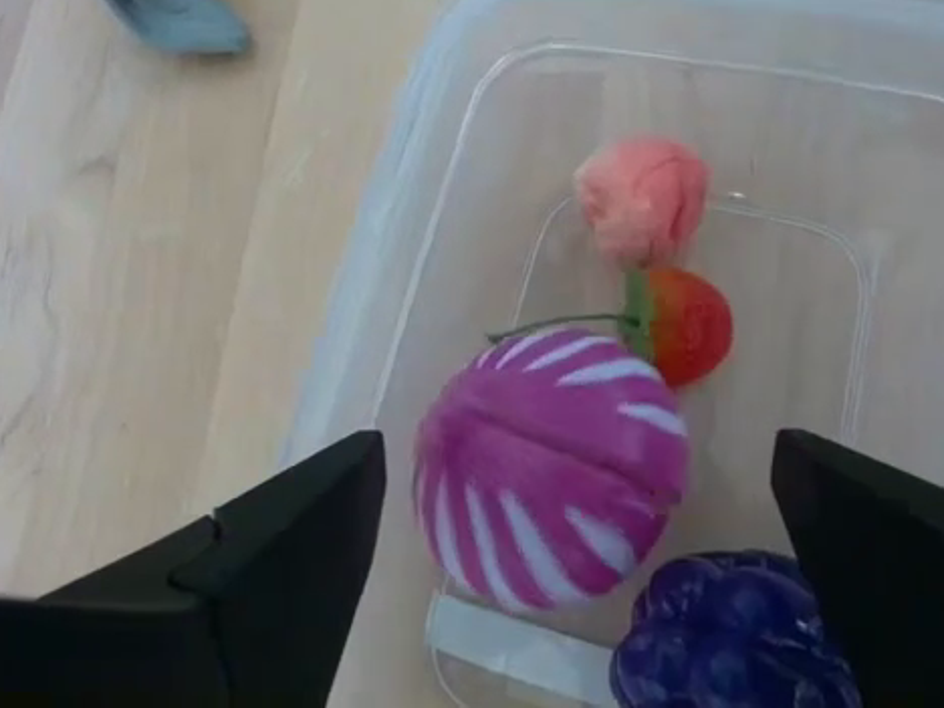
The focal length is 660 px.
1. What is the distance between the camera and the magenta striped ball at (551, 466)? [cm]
10.6
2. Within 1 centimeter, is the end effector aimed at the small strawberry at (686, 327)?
No.
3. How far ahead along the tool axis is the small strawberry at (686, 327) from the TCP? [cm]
3.5
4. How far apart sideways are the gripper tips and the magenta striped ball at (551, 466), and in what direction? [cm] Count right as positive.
-0.6
